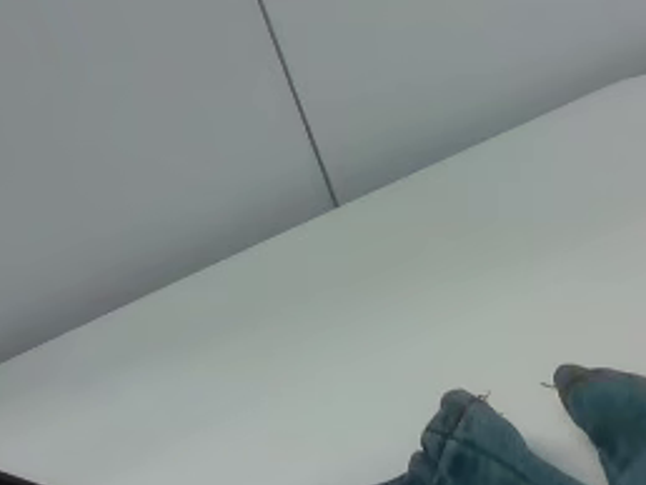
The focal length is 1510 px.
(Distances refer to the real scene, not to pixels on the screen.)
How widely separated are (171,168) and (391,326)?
0.218m

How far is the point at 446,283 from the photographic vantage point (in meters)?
0.694

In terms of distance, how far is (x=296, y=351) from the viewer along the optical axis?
0.684 metres

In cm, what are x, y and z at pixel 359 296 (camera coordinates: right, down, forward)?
(1.7, 2.5, 71.8)

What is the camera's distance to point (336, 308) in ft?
2.346

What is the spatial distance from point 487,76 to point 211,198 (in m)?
0.176

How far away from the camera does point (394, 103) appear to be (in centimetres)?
87.0

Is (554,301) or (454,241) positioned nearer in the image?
(554,301)

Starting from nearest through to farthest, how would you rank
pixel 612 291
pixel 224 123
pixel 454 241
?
pixel 612 291
pixel 454 241
pixel 224 123

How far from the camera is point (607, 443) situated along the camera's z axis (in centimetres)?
48.9

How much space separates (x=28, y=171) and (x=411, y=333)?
0.867 feet

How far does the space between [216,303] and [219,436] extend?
15.6cm

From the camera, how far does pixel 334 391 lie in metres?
0.630

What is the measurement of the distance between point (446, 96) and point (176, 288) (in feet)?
0.641

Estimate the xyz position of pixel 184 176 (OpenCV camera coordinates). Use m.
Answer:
(-0.077, -0.037, 0.842)

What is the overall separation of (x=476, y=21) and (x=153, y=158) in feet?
0.663

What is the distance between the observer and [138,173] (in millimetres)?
834

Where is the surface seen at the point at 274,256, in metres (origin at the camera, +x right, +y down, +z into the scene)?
(-0.026, 0.007, 0.816)

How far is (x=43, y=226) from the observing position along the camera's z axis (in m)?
0.825

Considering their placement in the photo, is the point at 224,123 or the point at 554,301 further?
the point at 224,123

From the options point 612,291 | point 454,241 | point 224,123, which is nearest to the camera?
point 612,291

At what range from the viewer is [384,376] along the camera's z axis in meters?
0.627
